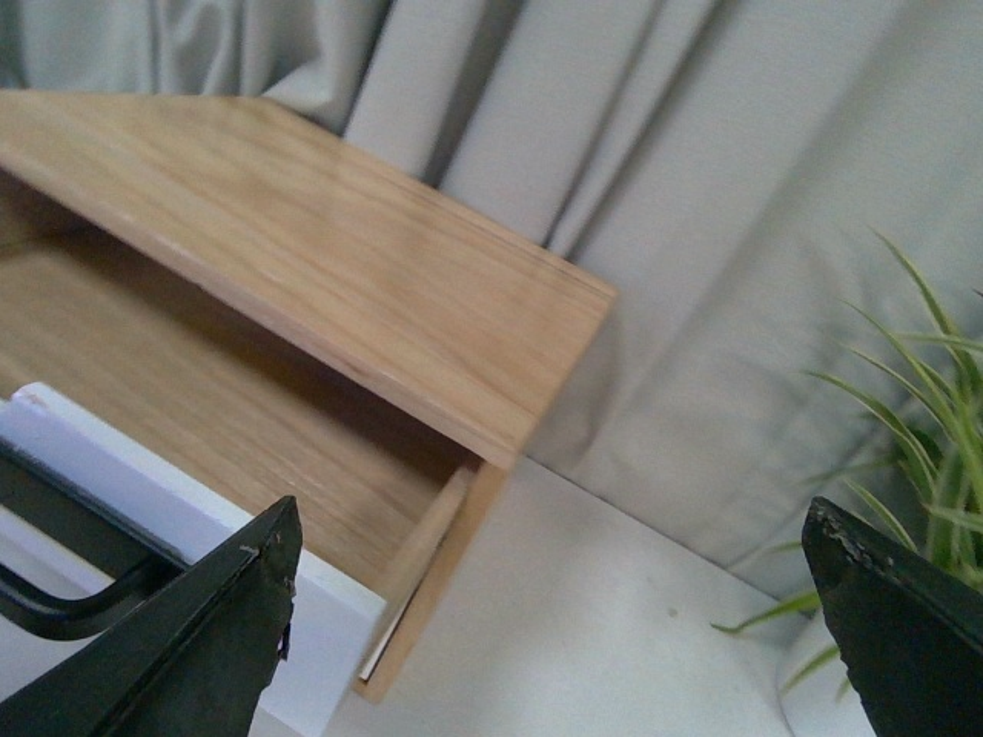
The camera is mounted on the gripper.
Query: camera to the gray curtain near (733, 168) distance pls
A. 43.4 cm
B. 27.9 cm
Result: A
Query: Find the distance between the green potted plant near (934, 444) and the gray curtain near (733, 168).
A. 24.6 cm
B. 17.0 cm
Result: A
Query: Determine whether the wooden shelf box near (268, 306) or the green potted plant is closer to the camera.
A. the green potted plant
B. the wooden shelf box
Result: B
